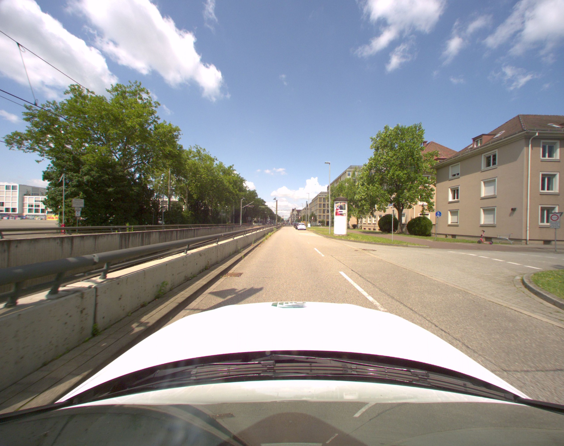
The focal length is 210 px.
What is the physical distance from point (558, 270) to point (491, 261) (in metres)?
2.30

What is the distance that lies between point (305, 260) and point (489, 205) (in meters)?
25.2

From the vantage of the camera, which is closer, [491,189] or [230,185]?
[491,189]

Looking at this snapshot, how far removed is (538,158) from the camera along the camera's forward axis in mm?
19308

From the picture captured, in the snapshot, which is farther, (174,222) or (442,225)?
(174,222)

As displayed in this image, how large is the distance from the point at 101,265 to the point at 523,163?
30.0m

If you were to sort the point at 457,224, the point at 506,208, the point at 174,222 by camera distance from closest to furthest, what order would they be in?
1. the point at 506,208
2. the point at 457,224
3. the point at 174,222

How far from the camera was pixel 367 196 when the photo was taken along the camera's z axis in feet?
98.1

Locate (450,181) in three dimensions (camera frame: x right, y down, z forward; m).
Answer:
(21.85, -5.34, 28.08)

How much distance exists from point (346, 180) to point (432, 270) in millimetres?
45944

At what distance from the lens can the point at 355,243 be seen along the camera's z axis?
17654 mm

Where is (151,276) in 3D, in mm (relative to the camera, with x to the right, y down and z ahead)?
(-2394, 963, 3770)

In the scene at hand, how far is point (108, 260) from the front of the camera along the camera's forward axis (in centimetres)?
282

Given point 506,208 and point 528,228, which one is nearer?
point 528,228

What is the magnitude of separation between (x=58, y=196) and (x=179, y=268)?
25.3m

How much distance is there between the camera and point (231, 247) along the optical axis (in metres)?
9.23

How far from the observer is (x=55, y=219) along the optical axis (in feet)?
64.0

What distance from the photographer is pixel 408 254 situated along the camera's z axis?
11189 millimetres

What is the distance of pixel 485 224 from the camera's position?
23.0 metres

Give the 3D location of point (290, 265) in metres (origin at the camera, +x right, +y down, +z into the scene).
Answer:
(0.17, 1.61, 7.97)

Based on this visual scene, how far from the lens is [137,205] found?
28830 mm

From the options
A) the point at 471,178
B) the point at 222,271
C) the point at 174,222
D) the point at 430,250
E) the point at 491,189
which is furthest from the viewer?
the point at 174,222

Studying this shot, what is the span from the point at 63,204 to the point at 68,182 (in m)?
3.88
